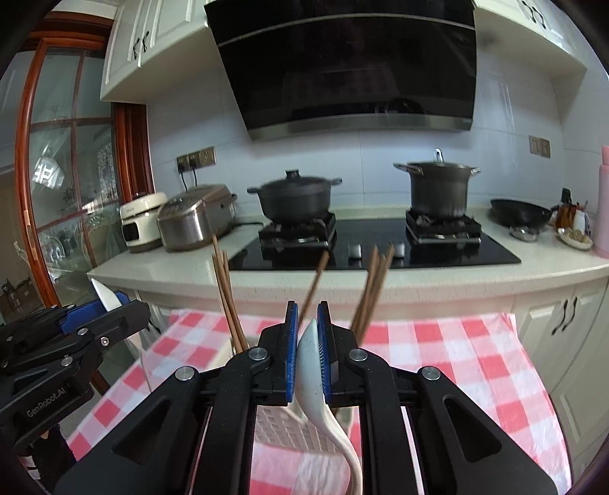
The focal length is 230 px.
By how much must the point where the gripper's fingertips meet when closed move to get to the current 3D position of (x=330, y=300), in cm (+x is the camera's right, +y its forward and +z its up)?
(4.7, 33.6, -6.3)

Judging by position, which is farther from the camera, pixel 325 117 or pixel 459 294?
pixel 325 117

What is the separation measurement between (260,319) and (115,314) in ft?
1.503

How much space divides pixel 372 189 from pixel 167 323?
0.953 metres

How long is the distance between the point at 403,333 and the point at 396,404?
42.9 centimetres

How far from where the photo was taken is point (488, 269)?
421 millimetres

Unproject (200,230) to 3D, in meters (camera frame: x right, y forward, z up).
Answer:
(-0.386, 0.793, 0.076)

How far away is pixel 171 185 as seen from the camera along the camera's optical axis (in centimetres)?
114.6

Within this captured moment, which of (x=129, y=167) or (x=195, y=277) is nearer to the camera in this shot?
(x=195, y=277)

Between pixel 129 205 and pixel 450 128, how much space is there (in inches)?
54.00

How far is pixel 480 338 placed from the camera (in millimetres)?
354

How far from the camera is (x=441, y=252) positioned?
53.8 cm

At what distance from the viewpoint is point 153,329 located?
2.341 ft

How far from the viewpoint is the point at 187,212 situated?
74.0 centimetres

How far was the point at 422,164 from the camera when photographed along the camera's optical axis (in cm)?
56.8

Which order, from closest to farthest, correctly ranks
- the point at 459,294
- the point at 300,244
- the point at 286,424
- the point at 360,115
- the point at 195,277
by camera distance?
1. the point at 286,424
2. the point at 459,294
3. the point at 195,277
4. the point at 300,244
5. the point at 360,115

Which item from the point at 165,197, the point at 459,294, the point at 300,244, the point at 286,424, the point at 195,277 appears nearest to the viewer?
the point at 286,424

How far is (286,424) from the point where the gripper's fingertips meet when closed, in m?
0.158

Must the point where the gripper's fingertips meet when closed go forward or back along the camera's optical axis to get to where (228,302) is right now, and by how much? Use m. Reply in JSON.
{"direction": "forward", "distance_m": 0.130}

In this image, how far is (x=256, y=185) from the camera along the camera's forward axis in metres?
1.050

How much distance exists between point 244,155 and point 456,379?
1114mm

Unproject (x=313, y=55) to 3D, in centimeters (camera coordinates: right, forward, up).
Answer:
(2.3, 58.2, 65.6)

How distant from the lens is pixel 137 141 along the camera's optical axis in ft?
3.367

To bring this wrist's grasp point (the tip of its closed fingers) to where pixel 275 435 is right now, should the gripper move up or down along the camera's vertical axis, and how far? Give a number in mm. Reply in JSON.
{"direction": "down", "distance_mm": 183}

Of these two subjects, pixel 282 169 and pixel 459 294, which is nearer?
pixel 459 294

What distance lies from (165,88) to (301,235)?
1.206 metres

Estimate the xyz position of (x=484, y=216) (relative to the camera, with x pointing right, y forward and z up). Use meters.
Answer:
(0.797, 0.818, 0.157)
